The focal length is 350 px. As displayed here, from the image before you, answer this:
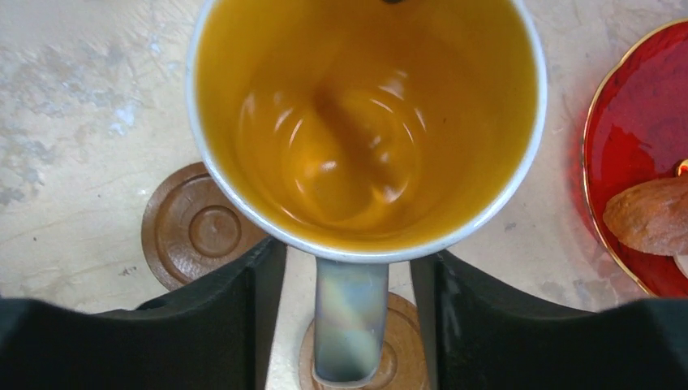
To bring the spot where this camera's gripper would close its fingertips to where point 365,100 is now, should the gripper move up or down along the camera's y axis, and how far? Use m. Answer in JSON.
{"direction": "up", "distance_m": 0.056}

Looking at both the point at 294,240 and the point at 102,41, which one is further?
the point at 102,41

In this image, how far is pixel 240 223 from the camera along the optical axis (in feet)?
0.90

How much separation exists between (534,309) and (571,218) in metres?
0.27

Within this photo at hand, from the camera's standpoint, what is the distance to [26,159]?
27.8cm

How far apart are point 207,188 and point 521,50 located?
0.790 ft

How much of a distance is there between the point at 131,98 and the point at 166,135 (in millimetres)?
43

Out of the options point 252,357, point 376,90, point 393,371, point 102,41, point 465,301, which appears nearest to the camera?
point 465,301

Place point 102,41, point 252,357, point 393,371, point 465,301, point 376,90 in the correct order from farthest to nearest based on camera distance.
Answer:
1. point 102,41
2. point 393,371
3. point 376,90
4. point 252,357
5. point 465,301

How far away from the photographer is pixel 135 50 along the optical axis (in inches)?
11.36

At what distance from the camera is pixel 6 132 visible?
0.28m

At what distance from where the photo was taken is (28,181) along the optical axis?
0.907ft

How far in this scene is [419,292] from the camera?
133mm

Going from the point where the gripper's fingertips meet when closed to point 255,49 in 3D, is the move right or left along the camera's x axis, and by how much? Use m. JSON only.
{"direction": "left", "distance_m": 0.027}

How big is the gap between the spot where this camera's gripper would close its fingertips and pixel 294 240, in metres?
0.07

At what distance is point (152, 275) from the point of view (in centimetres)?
27.4

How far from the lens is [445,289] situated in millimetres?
94

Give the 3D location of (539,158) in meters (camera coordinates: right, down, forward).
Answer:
(0.158, -0.035, 0.293)

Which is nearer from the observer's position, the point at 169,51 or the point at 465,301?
the point at 465,301

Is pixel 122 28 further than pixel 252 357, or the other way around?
pixel 122 28

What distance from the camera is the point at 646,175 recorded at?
0.959ft

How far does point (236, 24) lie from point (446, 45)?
6.4cm

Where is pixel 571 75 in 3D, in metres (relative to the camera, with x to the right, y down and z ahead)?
(0.190, -0.108, 0.301)

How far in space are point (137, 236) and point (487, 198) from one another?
10.99 inches

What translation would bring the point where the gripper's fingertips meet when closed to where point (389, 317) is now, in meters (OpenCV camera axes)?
(0.031, 0.074, 0.119)

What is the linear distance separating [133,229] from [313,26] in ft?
0.79

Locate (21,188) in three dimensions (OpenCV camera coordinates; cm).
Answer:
(-26.1, -1.0, 27.6)
